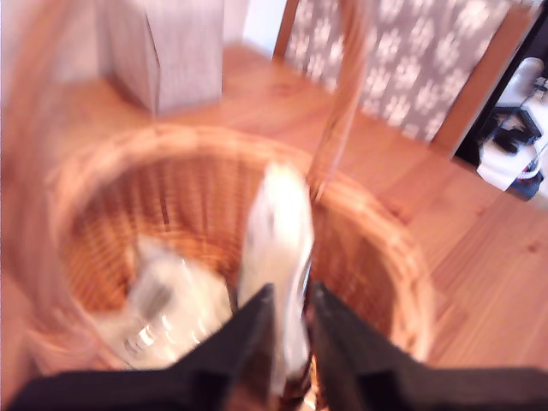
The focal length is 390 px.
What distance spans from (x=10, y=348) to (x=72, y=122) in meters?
0.27

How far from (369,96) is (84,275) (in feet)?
1.46

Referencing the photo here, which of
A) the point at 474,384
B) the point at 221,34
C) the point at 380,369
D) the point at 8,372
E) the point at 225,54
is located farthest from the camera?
the point at 225,54

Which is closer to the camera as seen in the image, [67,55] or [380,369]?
[380,369]

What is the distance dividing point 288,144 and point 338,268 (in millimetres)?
253

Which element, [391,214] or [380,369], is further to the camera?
[391,214]

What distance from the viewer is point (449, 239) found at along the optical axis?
0.39 meters

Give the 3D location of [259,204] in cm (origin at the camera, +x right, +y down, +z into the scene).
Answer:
(-1.1, -0.3, 21.2)

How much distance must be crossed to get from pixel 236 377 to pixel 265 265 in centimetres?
11.0

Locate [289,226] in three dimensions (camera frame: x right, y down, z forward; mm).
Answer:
(5, 8, 190)

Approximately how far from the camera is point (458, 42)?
1.459 feet

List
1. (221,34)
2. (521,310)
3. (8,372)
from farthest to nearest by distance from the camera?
1. (221,34)
2. (521,310)
3. (8,372)

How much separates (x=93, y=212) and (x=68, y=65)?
0.35m

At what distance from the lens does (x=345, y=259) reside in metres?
0.24

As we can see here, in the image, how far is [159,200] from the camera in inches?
10.94

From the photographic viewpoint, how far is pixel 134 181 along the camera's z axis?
252 millimetres

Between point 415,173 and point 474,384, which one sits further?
point 415,173

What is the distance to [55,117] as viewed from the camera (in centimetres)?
44.1

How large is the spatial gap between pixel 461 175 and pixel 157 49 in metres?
0.38

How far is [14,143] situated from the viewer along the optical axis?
1.313 ft

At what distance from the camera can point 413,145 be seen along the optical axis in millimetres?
505

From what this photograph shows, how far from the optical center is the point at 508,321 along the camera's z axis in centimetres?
33.2

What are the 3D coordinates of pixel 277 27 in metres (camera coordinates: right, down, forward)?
(-0.003, -0.286, 0.610)
